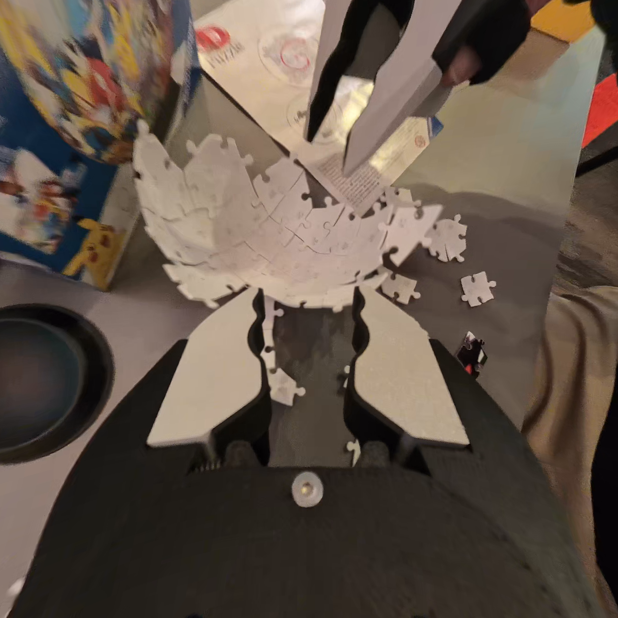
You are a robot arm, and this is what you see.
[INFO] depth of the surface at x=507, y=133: 28.0 cm.
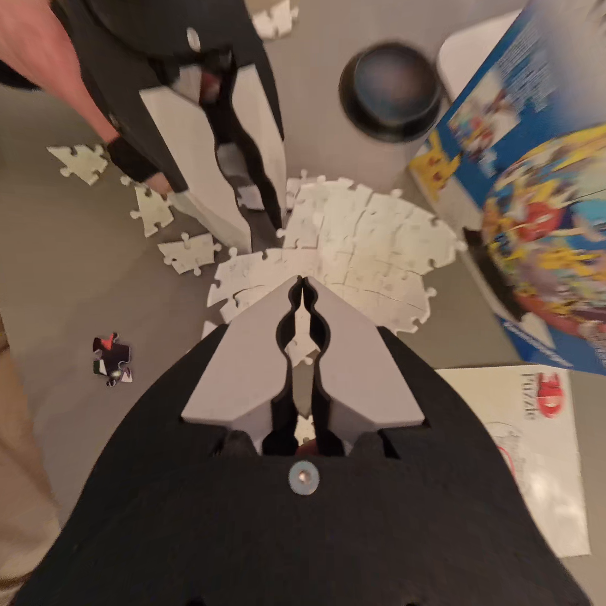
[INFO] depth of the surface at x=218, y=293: 18.2 cm.
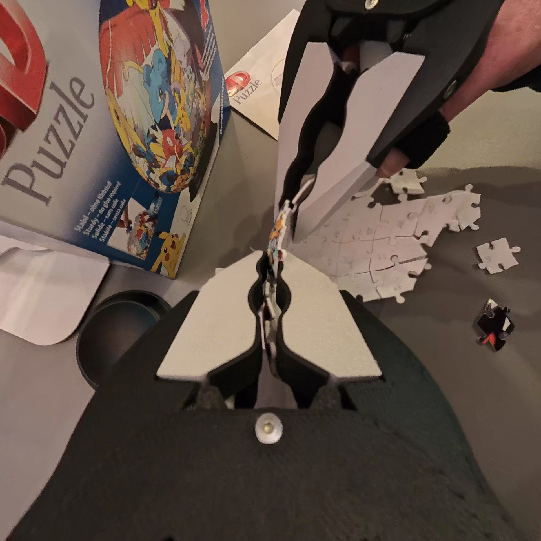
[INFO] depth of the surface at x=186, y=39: 14.6 cm.
